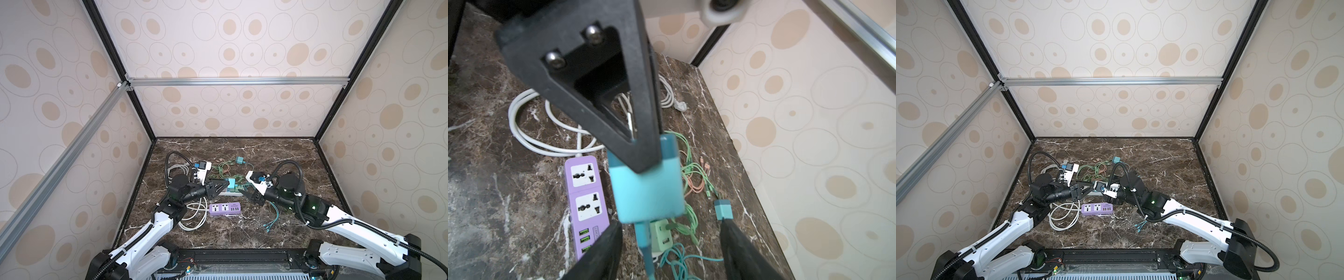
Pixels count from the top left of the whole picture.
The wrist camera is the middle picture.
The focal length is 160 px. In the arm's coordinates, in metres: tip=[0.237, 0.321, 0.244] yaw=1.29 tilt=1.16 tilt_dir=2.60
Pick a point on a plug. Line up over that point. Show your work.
Plug: pixel (646, 191)
Going straight down, the gripper lands at: (596, 247)
Offset right in the picture ≈ -0.021 m, ignoring height (the point only appears right of the landing spot because of the viewpoint)
Offset up in the picture ≈ 0.015 m
Picture right, in the arm's axes = (cos(yaw), sin(yaw)) = (cos(1.29), sin(1.29)) = (0.277, 0.961)
Picture up, in the arm's axes = (-sin(yaw), cos(yaw)) = (-0.961, 0.277)
Move = offset right × picture right + offset up × picture up = -0.021 × (0.277, 0.961) + 0.015 × (-0.961, 0.277) = (-0.020, -0.016) m
New position = tip + move = (0.237, 0.321) + (-0.020, -0.016) = (0.217, 0.305) m
Distance to move = √((-0.020)² + (-0.016)²) = 0.026 m
Lined up to begin with (within 0.02 m)? 0.026 ≥ 0.02, so no
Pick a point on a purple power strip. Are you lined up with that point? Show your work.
Purple power strip: pixel (586, 194)
Going straight down, the gripper lands at: (596, 247)
Offset right in the picture ≈ -0.039 m
Offset up in the picture ≈ 0.067 m
Picture right, in the arm's axes = (cos(yaw), sin(yaw)) = (cos(1.29), sin(1.29)) = (0.277, 0.961)
Picture up, in the arm's axes = (-sin(yaw), cos(yaw)) = (-0.961, 0.277)
Move = offset right × picture right + offset up × picture up = -0.039 × (0.277, 0.961) + 0.067 × (-0.961, 0.277) = (-0.075, -0.019) m
New position = tip + move = (0.237, 0.321) + (-0.075, -0.019) = (0.162, 0.302) m
Distance to move = √((-0.075)² + (-0.019)²) = 0.077 m
Lined up (within 0.02 m)? 0.077 ≥ 0.02, so no
